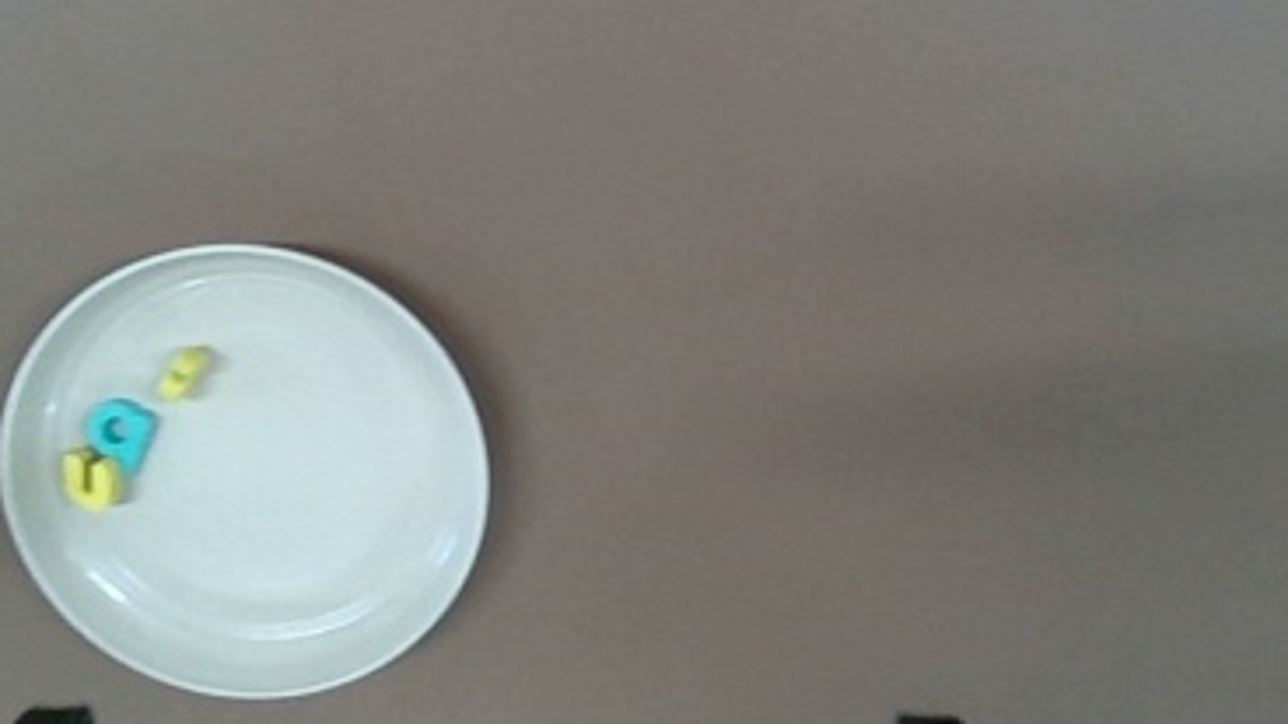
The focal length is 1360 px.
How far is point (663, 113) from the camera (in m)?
0.55
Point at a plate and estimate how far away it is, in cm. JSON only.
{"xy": [295, 529], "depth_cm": 58.3}
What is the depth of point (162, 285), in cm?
55.1
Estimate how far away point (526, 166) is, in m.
0.55
